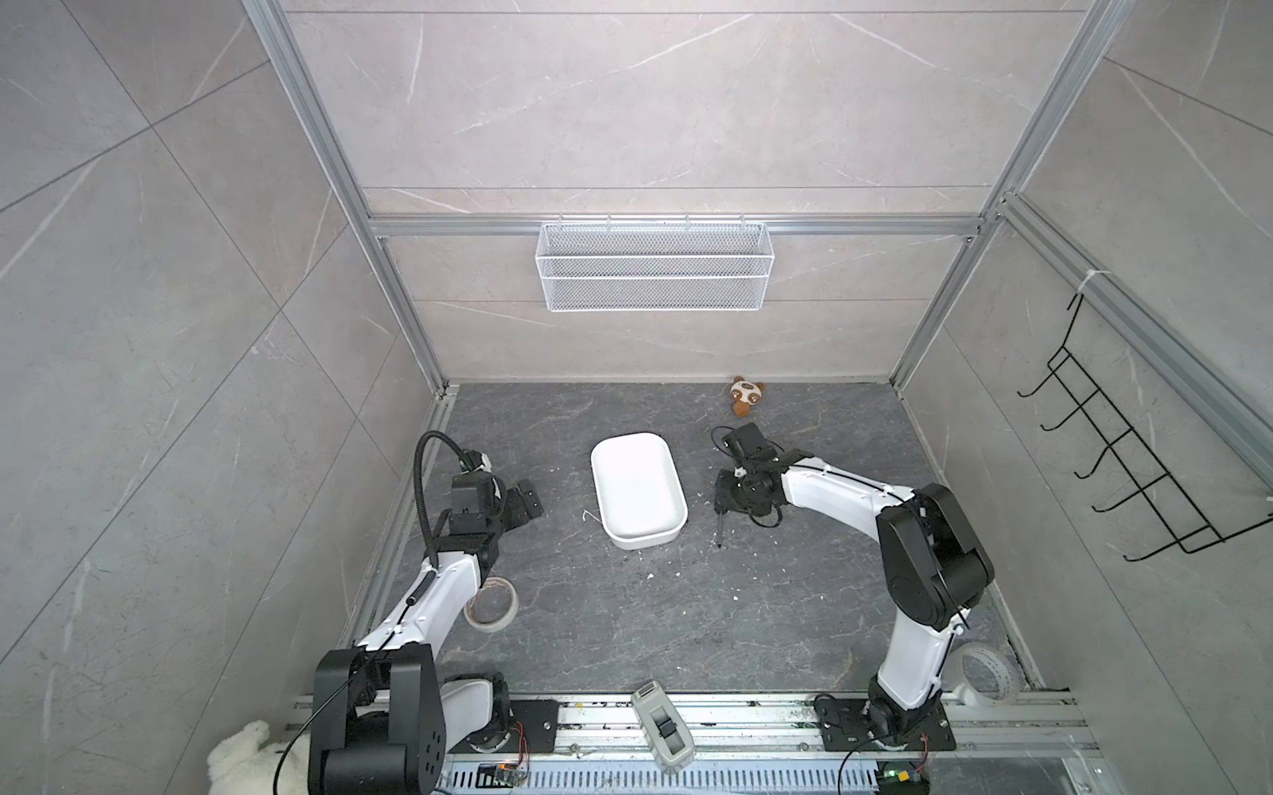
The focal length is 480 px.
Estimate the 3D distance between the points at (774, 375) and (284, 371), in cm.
103.5
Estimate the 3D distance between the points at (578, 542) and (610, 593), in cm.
12.1
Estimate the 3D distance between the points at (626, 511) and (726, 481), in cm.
22.9
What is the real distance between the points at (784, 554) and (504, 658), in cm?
54.1
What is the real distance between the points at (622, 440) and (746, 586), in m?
0.384
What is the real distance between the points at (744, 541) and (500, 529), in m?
0.474
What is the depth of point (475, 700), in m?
0.611
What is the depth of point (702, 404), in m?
1.185
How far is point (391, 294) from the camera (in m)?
1.023
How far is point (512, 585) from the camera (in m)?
0.876
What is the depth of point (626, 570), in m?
0.913
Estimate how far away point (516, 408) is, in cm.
117.3
